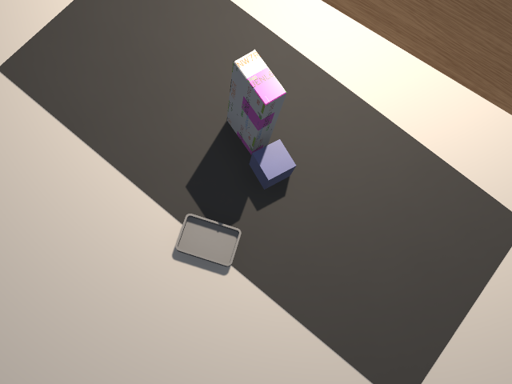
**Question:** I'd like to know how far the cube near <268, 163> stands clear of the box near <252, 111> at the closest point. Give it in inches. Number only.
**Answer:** 0.4

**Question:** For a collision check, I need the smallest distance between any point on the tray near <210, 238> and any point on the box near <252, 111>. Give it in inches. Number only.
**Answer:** 3.8

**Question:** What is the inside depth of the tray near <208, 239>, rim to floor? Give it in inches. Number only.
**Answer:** 0.3

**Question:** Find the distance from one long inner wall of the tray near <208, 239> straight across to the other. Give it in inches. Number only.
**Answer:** 1.6

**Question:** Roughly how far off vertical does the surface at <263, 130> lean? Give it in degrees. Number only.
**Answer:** 0

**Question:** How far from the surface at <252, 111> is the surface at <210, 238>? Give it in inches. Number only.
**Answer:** 6.0

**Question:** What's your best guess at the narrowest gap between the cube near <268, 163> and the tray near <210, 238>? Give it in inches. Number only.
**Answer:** 2.4

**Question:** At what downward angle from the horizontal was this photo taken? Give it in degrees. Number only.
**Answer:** 72

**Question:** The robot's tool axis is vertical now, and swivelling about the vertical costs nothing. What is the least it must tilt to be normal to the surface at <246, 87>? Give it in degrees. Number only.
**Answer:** 90

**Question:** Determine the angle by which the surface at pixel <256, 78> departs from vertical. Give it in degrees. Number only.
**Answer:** 90

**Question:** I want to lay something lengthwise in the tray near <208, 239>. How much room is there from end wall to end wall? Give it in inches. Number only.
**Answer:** 2.5

